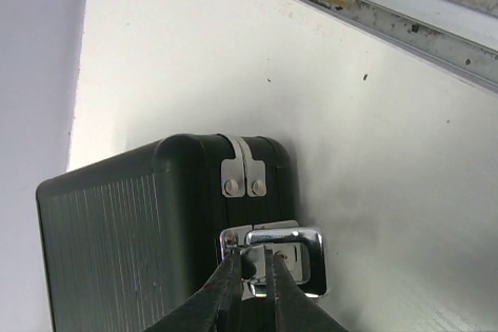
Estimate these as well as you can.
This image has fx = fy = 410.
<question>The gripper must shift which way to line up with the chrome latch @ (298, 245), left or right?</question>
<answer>Right.</answer>
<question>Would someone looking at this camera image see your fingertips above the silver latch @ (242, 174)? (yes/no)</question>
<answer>No.</answer>
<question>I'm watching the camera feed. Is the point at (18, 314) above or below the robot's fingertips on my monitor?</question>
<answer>Below.</answer>
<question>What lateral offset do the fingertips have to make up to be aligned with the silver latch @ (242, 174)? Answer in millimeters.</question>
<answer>Left 6 mm.</answer>
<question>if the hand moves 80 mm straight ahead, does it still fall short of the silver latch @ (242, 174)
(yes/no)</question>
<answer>No.</answer>
